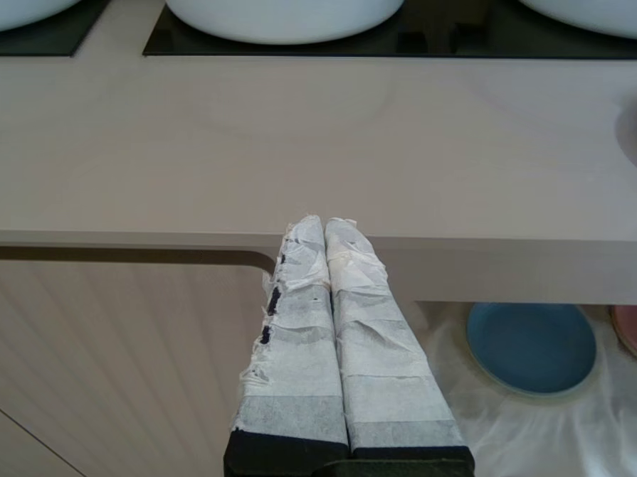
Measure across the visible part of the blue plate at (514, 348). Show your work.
Real span: about 18.3 cm
Edges: (469, 347), (597, 350)
Span in the image = sqrt((597 - 469)^2 + (350 - 347)^2) = 128 px
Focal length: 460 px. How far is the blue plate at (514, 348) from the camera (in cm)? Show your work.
Distance from the camera = focal length * real span / span in the image = 460 * 18.3 / 128 = 65.8 cm
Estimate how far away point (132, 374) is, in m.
0.522
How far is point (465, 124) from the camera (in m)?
0.420
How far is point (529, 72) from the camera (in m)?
0.476
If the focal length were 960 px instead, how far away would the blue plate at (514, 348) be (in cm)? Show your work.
Distance from the camera = focal length * real span / span in the image = 960 * 18.3 / 128 = 137.2 cm
